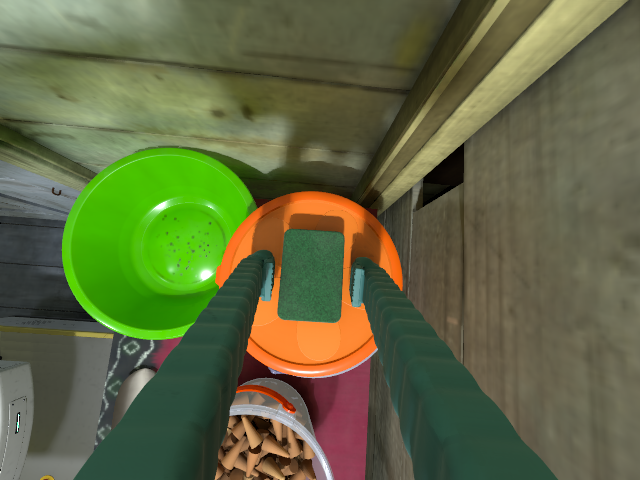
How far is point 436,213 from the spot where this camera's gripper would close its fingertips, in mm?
189

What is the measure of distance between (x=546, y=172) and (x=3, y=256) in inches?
71.39

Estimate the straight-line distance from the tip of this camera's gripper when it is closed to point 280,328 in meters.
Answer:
0.071

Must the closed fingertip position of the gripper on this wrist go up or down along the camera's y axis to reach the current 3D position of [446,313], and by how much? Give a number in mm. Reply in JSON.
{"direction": "down", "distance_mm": 43}

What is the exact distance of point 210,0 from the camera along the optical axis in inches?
8.17

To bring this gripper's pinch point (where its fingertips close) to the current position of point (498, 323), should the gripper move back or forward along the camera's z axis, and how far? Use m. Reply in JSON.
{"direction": "back", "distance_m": 0.068}

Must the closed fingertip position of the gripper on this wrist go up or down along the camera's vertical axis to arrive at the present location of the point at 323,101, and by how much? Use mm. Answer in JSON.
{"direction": "up", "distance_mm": 193}

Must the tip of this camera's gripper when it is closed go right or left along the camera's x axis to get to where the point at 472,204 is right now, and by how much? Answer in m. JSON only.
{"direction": "right", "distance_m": 0.160}

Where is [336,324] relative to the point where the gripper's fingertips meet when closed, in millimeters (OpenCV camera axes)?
(26, 55, 15)

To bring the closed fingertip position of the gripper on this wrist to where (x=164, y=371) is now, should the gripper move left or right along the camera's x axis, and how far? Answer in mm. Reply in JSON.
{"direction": "left", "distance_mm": 41}

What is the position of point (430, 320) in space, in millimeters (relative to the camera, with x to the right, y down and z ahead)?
(138, 101, 355)

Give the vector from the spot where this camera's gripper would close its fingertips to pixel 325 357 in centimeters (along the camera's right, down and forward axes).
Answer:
(1.4, 8.9, 0.9)

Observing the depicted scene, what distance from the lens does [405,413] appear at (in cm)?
10.5

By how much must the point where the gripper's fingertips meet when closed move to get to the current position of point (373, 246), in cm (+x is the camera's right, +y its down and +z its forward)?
(7.1, -3.1, 3.4)

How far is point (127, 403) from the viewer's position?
0.453 m

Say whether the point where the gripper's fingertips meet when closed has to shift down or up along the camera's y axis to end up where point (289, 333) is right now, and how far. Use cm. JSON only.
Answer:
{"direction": "down", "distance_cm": 6.5}

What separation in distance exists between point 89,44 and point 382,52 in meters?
0.264

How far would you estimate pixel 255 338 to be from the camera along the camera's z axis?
31.2 cm

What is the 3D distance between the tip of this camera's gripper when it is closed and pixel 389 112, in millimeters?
207

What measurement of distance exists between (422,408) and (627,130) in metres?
0.178
